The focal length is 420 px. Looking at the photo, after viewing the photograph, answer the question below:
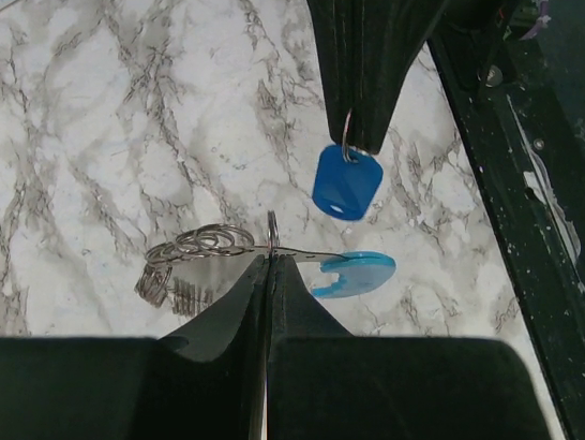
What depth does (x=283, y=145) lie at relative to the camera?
458mm

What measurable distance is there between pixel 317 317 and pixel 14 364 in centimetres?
6.4

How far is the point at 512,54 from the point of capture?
19.66 inches

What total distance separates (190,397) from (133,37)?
531 millimetres

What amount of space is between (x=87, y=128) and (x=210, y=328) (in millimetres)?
442

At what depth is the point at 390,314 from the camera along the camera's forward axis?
41.4 centimetres

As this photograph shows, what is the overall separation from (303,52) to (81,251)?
1.078 feet

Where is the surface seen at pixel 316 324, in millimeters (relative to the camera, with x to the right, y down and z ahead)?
(5, 21, 85)

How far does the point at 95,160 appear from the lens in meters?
0.445

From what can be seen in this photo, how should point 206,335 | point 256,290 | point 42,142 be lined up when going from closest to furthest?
point 206,335 → point 256,290 → point 42,142

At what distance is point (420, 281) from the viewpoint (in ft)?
1.393

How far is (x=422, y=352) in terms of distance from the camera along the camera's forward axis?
0.033m

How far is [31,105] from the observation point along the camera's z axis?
459mm

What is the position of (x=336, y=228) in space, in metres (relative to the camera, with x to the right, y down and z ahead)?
(0.046, 0.008, 0.436)

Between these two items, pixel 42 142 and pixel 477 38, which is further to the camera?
pixel 477 38

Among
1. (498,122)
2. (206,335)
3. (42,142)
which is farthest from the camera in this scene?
(498,122)

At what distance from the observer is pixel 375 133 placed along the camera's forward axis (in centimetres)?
12.5

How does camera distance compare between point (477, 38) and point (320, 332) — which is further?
point (477, 38)

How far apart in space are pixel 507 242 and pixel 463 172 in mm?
87

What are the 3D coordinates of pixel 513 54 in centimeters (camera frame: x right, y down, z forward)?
(26.8, -20.0, 50.0)

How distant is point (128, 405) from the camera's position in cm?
3.1

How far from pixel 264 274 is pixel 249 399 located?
0.059 metres
